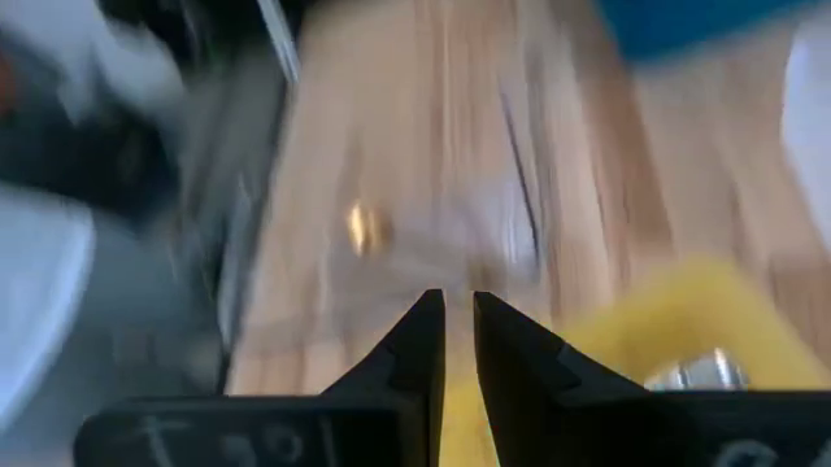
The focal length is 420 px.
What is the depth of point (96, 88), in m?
1.27
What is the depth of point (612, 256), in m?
0.30
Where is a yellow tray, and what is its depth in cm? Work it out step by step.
Position in the image: (675, 324)
Edge pixels: (694, 360), (699, 257)
Apparent span = √((699 - 694)² + (360 - 257)²) = 103 px
Physical span ≈ 6.6 cm
Distance = focal length × physical span / apparent span = 420 × 6.6 / 103 = 26.9 cm
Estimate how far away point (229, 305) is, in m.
0.45
